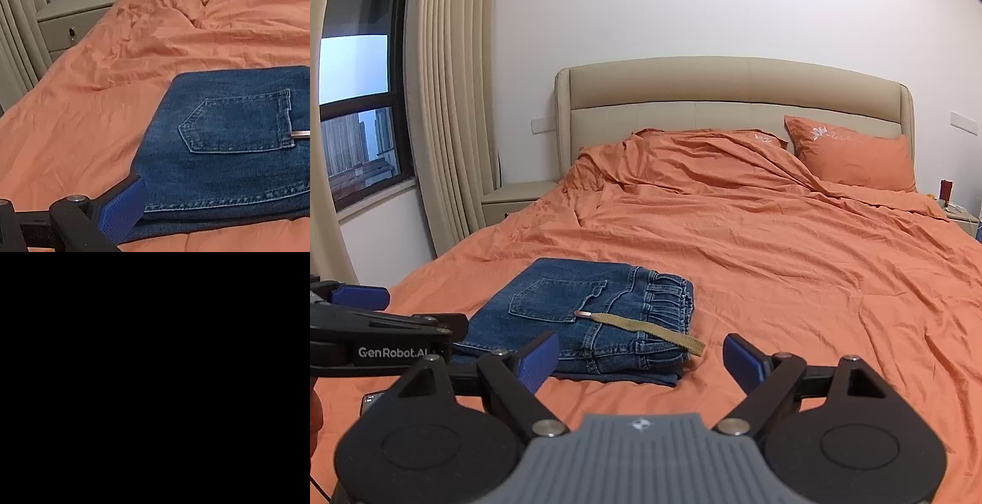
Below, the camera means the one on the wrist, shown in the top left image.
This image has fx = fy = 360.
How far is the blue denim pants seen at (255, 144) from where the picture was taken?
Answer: 373 millimeters
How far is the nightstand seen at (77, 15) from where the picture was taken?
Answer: 1430 millimeters
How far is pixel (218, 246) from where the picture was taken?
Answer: 323 millimeters
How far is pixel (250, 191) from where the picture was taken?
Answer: 340 millimeters
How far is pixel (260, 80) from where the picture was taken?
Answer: 483 millimeters
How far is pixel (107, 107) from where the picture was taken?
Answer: 566 millimeters
